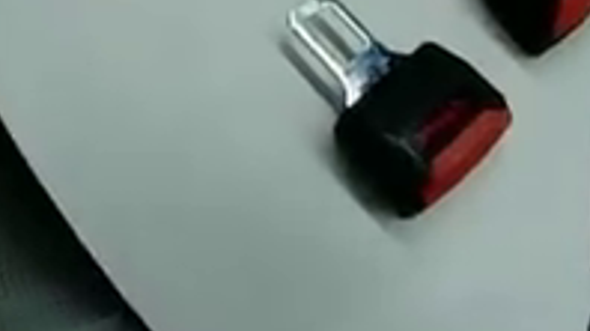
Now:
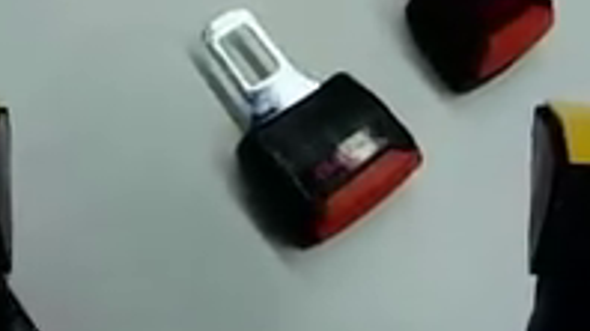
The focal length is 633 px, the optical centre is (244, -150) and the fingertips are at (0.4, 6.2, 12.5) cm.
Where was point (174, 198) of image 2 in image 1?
[271, 180]
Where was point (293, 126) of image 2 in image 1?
[391, 96]
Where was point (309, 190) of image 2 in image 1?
[417, 154]
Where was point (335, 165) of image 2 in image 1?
[436, 128]
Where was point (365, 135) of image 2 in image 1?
[460, 98]
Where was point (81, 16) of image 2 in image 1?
[164, 13]
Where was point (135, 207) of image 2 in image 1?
[237, 192]
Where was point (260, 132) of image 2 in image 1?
[359, 105]
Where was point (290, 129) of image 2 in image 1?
[389, 99]
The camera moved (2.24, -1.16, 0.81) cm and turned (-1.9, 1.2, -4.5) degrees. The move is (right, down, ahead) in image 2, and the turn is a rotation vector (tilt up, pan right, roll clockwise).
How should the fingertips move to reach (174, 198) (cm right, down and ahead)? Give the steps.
Same point in image 1: (271, 180)
Lens distortion: too large to triangulate
Estimated depth ≈ 19.6 cm
Right of the camera ≈ -2.4 cm
Down from the camera ≈ 12.1 cm
Offset = (right, down, depth) − fingertips = (-2.4, 12.1, 19.6) − (0.4, 6.2, 12.5) = (-2.8, 5.9, 7.1) cm
Would the fingertips close on that exact spot? no
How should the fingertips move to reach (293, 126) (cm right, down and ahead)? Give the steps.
Same point in image 1: (391, 96)
Lens distortion: too large to triangulate
Estimated depth ≈ 19.7 cm
Right of the camera ≈ 1.6 cm
Down from the camera ≈ 9.2 cm
Offset = (right, down, depth) − fingertips = (1.6, 9.2, 19.7) − (0.4, 6.2, 12.5) = (1.2, 3.0, 7.2) cm
Would the fingertips close on that exact spot? no
